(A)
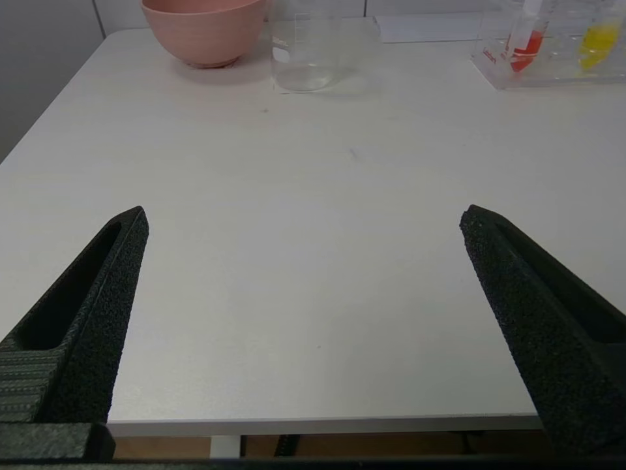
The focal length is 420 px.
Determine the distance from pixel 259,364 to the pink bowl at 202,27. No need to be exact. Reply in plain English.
Close to 15 inches.
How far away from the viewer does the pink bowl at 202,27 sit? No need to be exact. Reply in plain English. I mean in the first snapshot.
Roughly 17 inches.
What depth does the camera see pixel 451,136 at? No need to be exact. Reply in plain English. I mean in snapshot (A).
About 15 inches from the camera.
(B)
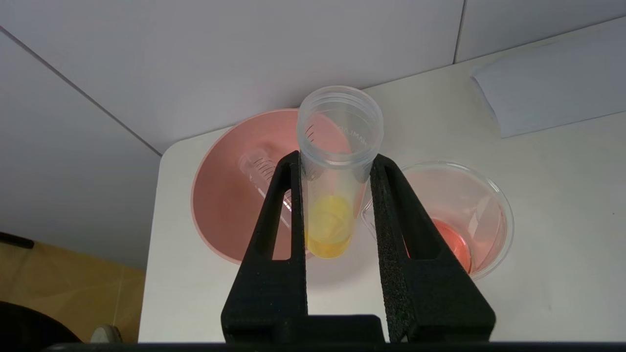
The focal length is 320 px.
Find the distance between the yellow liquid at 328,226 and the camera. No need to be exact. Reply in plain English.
It's roughly 6 inches from the lens.
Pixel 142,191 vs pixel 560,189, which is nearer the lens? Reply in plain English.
That would be pixel 560,189.
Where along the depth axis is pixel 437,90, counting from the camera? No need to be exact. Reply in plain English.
14 inches, roughly.
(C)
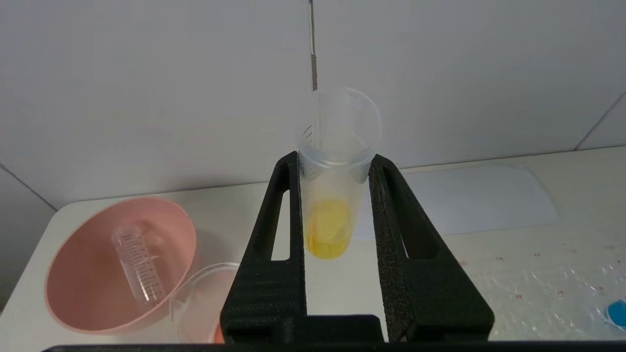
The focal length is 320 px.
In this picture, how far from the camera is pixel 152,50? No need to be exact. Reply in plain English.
That's 12 inches.
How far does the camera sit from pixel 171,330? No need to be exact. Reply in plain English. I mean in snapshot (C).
Estimated at 14 inches.
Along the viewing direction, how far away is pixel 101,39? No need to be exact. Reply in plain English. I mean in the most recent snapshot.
The camera is 11 inches from pixel 101,39.
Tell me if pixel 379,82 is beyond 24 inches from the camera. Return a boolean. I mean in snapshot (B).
False
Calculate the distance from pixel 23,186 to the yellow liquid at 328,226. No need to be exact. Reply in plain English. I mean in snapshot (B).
approx 21 inches
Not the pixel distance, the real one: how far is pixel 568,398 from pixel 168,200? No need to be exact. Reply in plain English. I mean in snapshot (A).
roughly 12 inches
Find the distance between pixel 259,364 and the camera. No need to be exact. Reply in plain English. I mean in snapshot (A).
9 inches from the camera.
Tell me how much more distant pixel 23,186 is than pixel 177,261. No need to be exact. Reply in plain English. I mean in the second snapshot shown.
By about 5 inches.
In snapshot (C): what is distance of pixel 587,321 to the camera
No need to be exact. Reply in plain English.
Roughly 13 inches.
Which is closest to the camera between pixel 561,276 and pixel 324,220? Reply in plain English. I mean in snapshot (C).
Pixel 324,220 is closest.
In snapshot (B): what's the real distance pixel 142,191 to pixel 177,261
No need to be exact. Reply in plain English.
Close to 9 inches.
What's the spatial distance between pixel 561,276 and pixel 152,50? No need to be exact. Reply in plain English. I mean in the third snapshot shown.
Straight line: 20 inches.
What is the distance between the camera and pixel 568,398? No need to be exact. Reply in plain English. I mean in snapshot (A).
It's roughly 3 inches from the lens.
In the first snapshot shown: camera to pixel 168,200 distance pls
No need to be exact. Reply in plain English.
13 inches.
